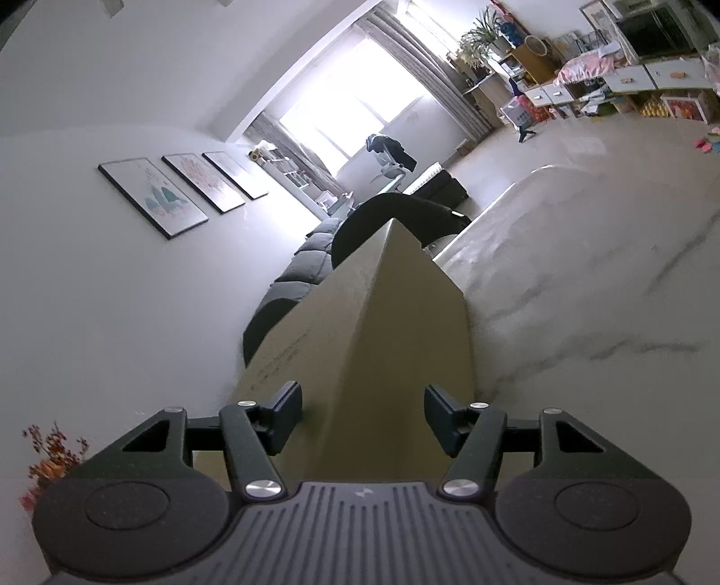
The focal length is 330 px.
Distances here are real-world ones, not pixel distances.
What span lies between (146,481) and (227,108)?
12.897 feet

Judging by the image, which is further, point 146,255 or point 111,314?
point 146,255

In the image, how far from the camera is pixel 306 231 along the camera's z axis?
3.087 metres

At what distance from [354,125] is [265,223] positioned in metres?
2.416

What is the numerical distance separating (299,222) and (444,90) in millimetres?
2737

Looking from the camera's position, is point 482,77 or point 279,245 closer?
point 279,245

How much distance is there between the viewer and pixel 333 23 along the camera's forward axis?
2.635m

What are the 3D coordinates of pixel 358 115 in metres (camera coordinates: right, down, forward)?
(-0.049, -2.590, 3.982)

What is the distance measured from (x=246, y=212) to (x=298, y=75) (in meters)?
2.681

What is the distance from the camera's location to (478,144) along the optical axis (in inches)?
153.00

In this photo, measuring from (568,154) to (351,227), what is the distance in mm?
1881

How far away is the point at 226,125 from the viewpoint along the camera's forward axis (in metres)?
3.051

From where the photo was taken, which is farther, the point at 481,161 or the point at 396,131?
the point at 396,131

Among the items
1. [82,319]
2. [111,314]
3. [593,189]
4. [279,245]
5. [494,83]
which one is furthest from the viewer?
[494,83]

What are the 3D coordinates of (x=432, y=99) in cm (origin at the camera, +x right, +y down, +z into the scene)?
(95.0, -282.9, 384.9)

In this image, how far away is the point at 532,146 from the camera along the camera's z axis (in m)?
2.446

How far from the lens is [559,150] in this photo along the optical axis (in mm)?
1991

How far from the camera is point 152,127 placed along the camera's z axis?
202.8 centimetres

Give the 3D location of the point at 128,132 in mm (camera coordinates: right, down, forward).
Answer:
(-1665, -1257, 1710)

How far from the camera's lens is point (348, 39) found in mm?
3457

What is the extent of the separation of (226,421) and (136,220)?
67.73 inches

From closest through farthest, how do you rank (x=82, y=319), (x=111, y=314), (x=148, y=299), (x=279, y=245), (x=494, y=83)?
1. (x=82, y=319)
2. (x=111, y=314)
3. (x=148, y=299)
4. (x=279, y=245)
5. (x=494, y=83)

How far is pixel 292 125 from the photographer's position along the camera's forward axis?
4000 mm
